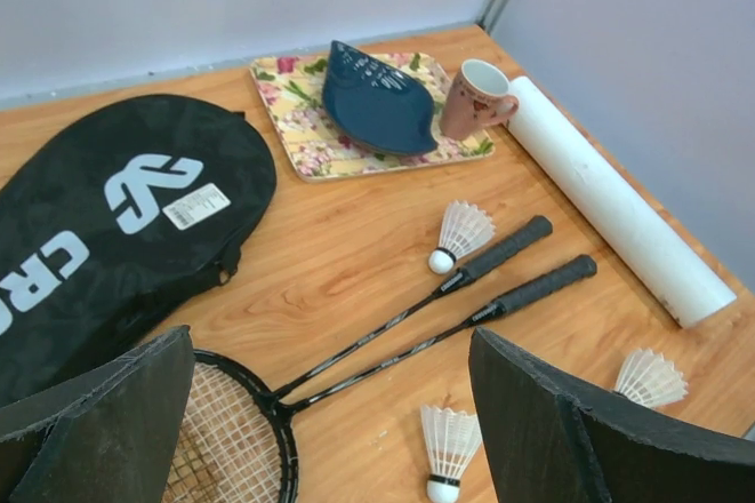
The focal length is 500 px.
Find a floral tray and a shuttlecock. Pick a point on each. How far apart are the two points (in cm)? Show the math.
Floral tray: pixel (327, 157), depth ≈ 60.0 cm
Shuttlecock: pixel (451, 429), depth ≈ 41.0 cm
Difference in the image plane ≈ 29.3 cm
Depth difference = 60.0 - 41.0 = 19.0 cm
Distance = √(difference in the image plane² + depth difference²) = √(29.3² + 19.0²) = 34.9 cm
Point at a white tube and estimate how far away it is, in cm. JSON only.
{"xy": [676, 274], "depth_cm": 57.9}
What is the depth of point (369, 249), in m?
0.548
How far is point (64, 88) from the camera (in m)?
0.569
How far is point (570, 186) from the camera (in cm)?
64.9
